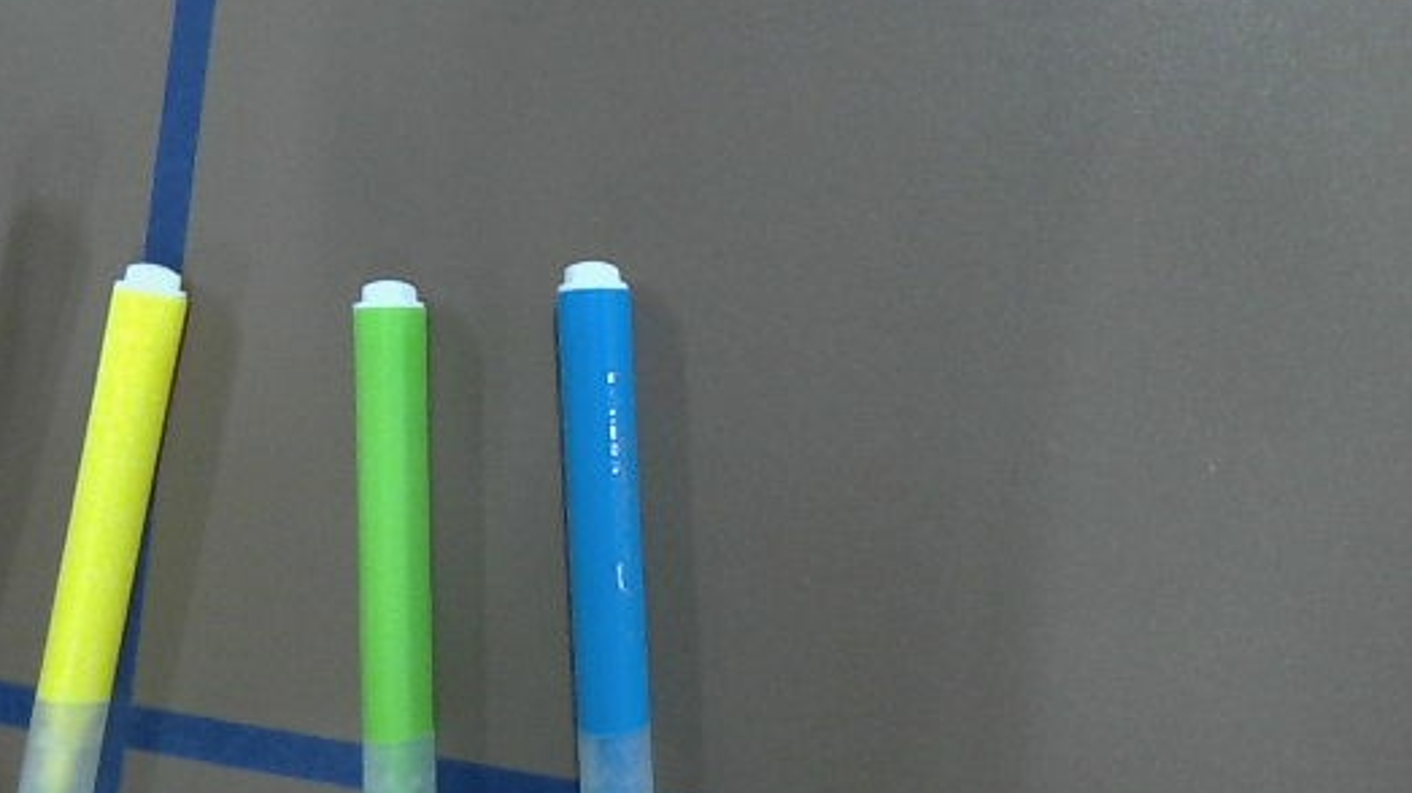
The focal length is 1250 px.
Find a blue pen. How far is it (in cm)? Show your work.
Position in the image: (595, 303)
Edges: (569, 588), (645, 584)
Size in the image = √((645 - 569)² + (588 - 584)²) = 76 px
True size ≈ 1.6 cm
Distance from the camera = focal length × true size / size in the image = 1250 × 1.6 / 76 = 26.3 cm
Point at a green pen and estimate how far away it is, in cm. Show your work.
Position in the image: (390, 322)
Edges: (359, 597), (429, 596)
Size in the image = √((429 - 359)² + (597 - 596)²) = 70 px
True size ≈ 1.5 cm
Distance from the camera = focal length × true size / size in the image = 1250 × 1.5 / 70 = 26.8 cm
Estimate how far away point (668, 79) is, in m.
0.28
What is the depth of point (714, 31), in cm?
27.4
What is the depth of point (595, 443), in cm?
26.0
